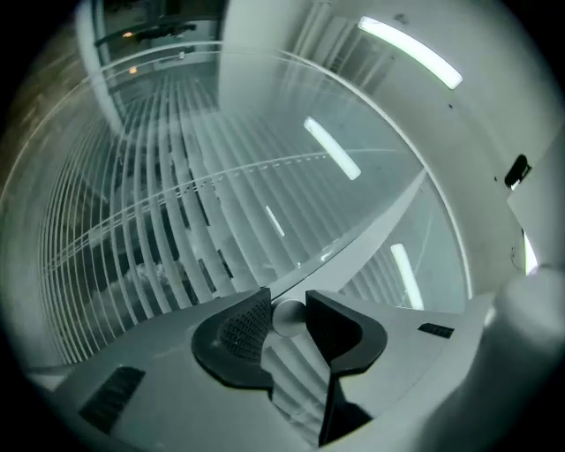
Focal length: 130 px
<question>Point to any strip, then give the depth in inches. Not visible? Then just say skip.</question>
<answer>(371, 229), 7.0 inches</answer>
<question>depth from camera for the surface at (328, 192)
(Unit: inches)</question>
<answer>It's roughly 8.8 inches from the lens.</answer>
